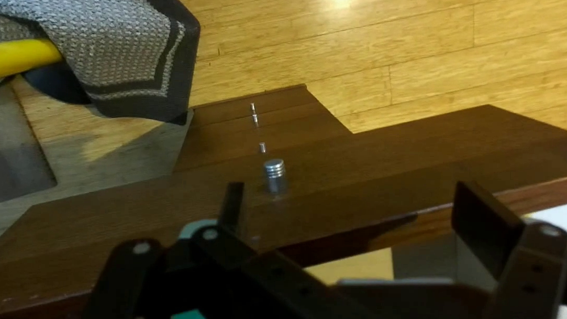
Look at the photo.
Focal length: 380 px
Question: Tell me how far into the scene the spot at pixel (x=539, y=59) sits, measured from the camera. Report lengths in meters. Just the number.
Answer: 1.299

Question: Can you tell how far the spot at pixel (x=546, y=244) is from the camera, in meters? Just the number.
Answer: 0.111

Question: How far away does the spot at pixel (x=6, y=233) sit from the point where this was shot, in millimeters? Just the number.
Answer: 235

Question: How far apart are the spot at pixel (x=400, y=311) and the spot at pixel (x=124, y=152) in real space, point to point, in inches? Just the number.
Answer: 49.3

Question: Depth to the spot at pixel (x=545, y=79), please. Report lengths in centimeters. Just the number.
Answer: 132.8

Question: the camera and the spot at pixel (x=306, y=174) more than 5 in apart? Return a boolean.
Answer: true

